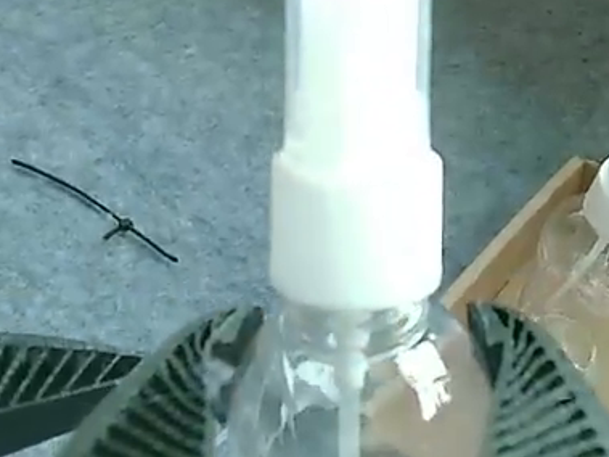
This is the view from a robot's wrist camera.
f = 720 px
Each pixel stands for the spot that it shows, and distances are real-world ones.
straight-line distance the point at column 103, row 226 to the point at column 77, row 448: 27.3 cm.
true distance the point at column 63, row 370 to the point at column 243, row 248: 20.2 cm.
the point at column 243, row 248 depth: 34.1 cm.
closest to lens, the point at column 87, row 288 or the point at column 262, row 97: The point at column 87, row 288.
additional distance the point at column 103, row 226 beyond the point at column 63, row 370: 21.4 cm.
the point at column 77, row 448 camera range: 9.0 cm.
